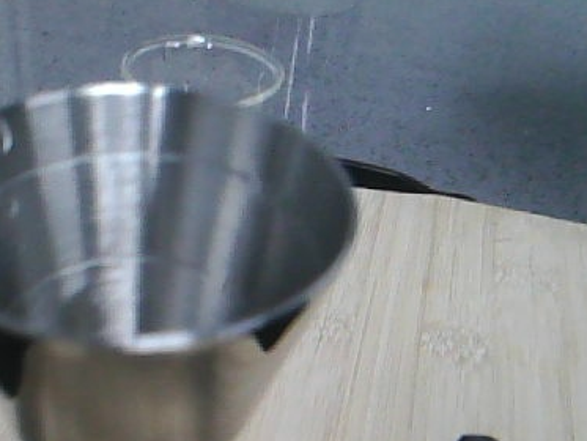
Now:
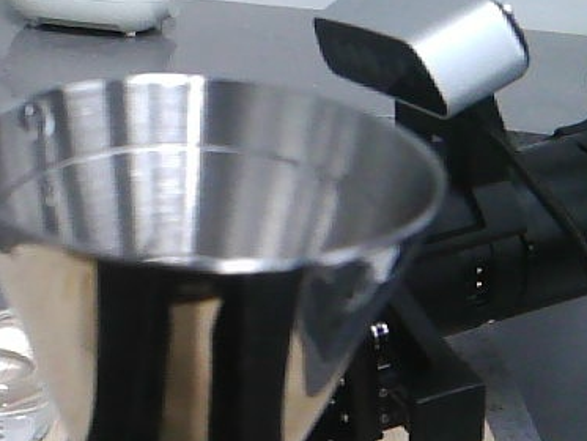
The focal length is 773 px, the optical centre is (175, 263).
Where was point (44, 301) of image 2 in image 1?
moved
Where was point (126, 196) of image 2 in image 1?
moved
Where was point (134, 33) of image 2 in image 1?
out of view
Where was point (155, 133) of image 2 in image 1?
moved
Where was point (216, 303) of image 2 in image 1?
moved
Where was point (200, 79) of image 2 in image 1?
moved
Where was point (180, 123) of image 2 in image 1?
moved
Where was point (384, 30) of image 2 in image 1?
out of view
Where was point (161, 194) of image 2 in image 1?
moved
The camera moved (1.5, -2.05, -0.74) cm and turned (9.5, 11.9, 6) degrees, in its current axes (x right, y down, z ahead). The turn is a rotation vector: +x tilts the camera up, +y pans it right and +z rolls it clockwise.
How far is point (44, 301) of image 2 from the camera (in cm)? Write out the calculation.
In image 1: it moved, so can't triangulate
Depth by eye ≈ 6.6 cm
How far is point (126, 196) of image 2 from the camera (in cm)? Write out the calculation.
In image 1: it moved, so can't triangulate
Depth by eye ≈ 10.1 cm
